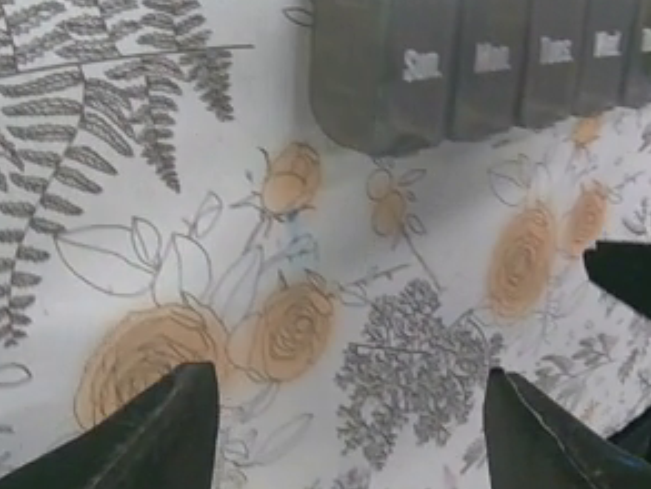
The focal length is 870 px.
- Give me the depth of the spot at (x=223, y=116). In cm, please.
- 18.8 centimeters.
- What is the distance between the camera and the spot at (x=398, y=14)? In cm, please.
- Roughly 18.4 centimeters from the viewpoint.
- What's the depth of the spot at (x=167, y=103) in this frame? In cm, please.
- Looks like 17.7 centimeters.
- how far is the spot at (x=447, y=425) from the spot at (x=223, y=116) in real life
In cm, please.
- The distance is about 14.7 centimeters.
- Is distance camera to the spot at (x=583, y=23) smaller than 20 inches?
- yes
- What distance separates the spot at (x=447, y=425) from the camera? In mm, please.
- 288 millimeters, roughly.
